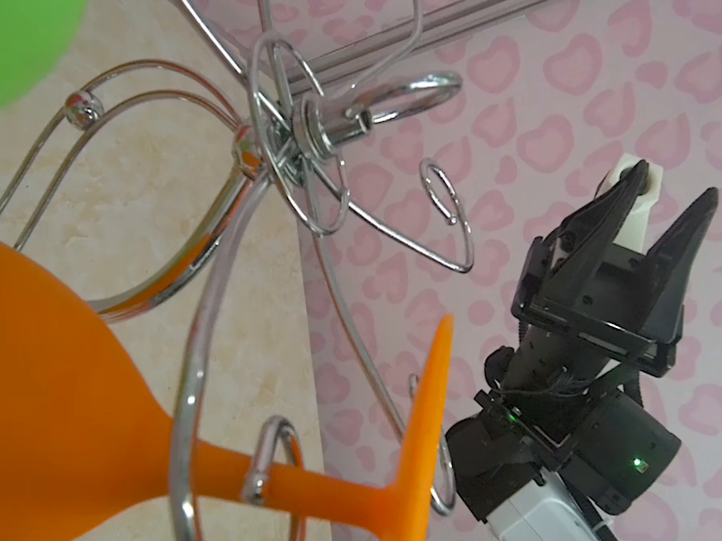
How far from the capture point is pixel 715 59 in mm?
687

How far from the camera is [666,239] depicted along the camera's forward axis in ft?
1.07

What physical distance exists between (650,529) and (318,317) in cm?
53.3

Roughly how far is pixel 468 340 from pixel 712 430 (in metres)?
0.32

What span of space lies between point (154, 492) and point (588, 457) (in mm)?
364

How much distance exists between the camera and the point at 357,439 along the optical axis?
2.698ft

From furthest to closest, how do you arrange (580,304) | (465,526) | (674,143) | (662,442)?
(465,526), (674,143), (662,442), (580,304)

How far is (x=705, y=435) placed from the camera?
0.65 m

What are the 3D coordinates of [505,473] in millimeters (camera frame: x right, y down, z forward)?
(109, 144, 400)

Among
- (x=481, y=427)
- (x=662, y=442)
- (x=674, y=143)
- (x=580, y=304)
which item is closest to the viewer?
(x=580, y=304)

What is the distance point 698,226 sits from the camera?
0.29 metres

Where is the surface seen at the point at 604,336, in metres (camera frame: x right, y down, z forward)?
(0.148, 0.038, 0.330)

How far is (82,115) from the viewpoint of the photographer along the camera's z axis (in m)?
0.22

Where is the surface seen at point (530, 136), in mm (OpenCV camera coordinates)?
(230, -165, 770)

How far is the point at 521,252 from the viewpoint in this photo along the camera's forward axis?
29.97 inches

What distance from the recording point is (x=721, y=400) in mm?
645

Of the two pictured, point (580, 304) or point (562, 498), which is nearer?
point (580, 304)

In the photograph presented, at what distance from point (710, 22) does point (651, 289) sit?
20.82 inches

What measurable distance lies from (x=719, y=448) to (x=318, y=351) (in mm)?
555

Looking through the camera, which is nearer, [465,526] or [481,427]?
[481,427]

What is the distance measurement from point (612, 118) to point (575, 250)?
1.573ft

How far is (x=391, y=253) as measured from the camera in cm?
83.5

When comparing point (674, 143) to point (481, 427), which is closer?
point (481, 427)
